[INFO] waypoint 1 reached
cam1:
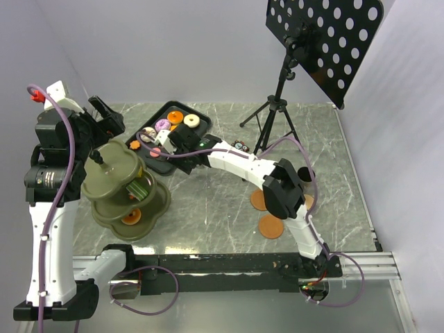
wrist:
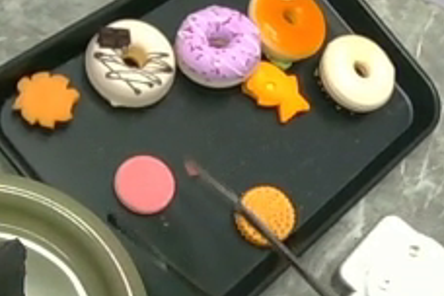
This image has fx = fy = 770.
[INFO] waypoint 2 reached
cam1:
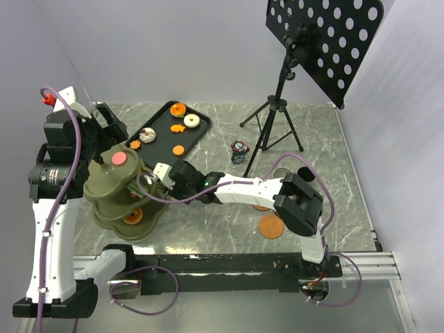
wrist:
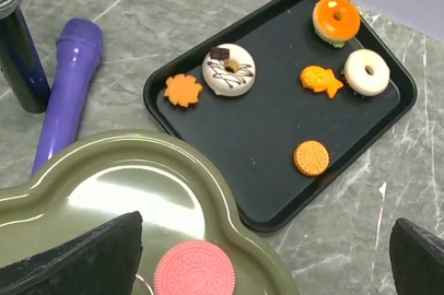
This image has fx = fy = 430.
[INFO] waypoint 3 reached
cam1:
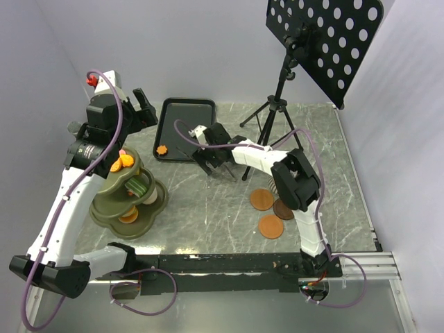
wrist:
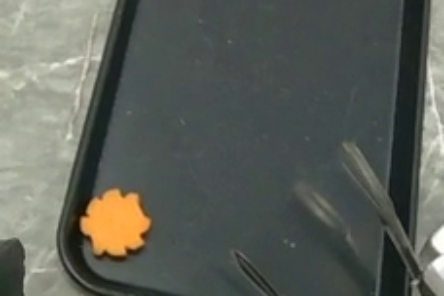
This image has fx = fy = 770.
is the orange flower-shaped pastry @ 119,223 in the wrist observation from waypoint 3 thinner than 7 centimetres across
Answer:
Yes.
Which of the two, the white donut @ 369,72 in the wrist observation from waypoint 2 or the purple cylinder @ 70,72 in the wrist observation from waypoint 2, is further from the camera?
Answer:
The white donut.
